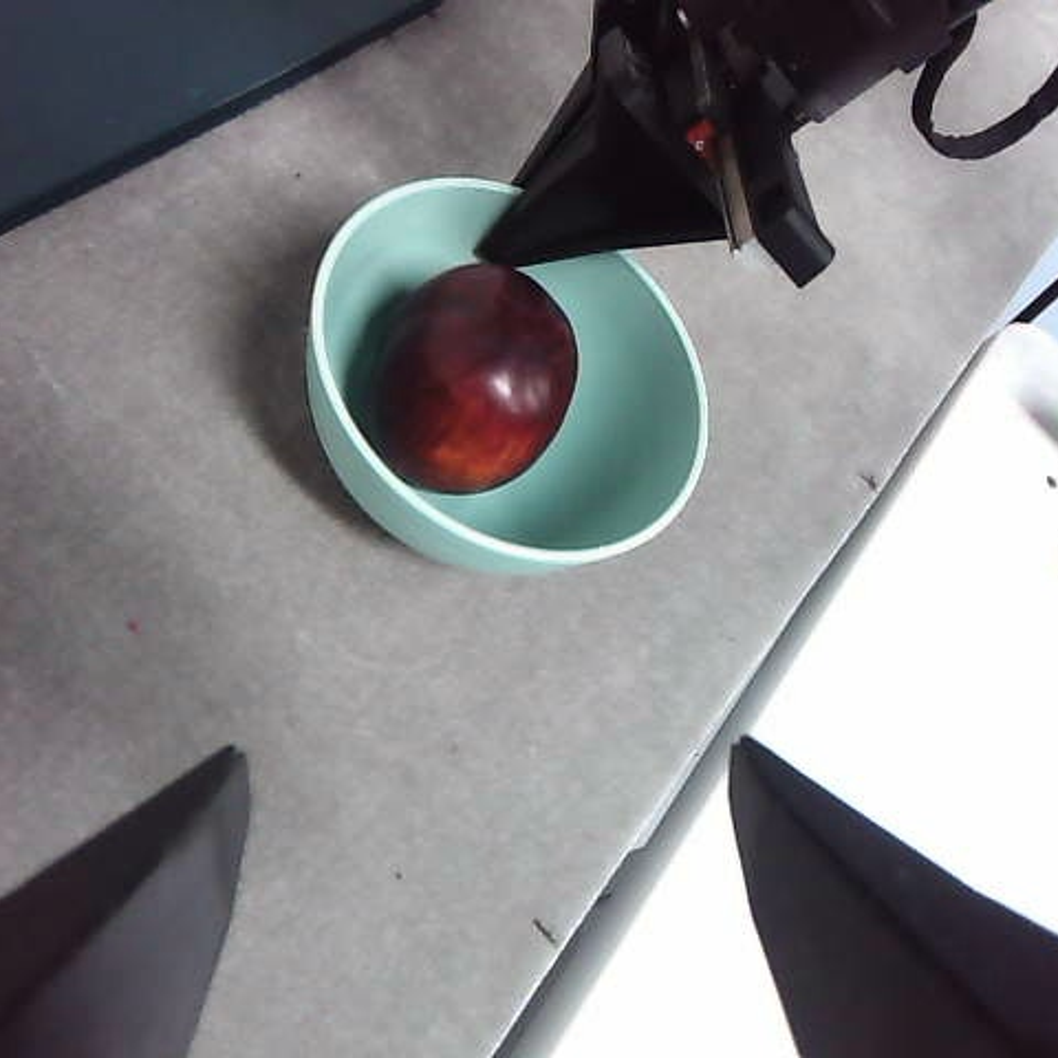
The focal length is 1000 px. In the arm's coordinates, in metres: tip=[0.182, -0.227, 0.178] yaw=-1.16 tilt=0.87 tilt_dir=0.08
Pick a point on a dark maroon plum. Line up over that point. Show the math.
Dark maroon plum: at (479, 369)
Where the gripper would land: (278, 898)
Gap right in the image ≈ 0.030 m
Gap up in the image ≈ 0.127 m
Image right, in the arm's axes = (cos(yaw), sin(yaw)) = (cos(-1.16), sin(-1.16)) = (0.399, -0.917)
Image up, in the arm's axes = (-sin(yaw), cos(yaw)) = (0.917, 0.399)
Move = gap right · image right + gap up · image up = 0.030 · (0.399, -0.917) + 0.127 · (0.917, 0.399) = (0.128, 0.023) m
Target = tip + move = (0.182, -0.227) + (0.128, 0.023) = (0.310, -0.204) m
Length of the move = √(0.128² + 0.023²) = 0.130 m
Lined up before moving (within 0.02 m)? 0.130 ≥ 0.02, so no
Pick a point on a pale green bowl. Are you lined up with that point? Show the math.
Pale green bowl: at (620, 468)
Where the gripper would land: (278, 898)
Gap right in the image ≈ 0.086 m
Gap up in the image ≈ 0.123 m
Image right, in the arm's axes = (cos(yaw), sin(yaw)) = (cos(-1.16), sin(-1.16)) = (0.399, -0.917)
Image up, in the arm's axes = (-sin(yaw), cos(yaw)) = (0.917, 0.399)
Move = gap right · image right + gap up · image up = 0.086 · (0.399, -0.917) + 0.123 · (0.917, 0.399) = (0.147, -0.030) m
Target = tip + move = (0.182, -0.227) + (0.147, -0.030) = (0.329, -0.257) m
Length of the move = √(0.147² + (-0.030)²) = 0.150 m
Lined up (within 0.02 m)? 0.150 ≥ 0.02, so no
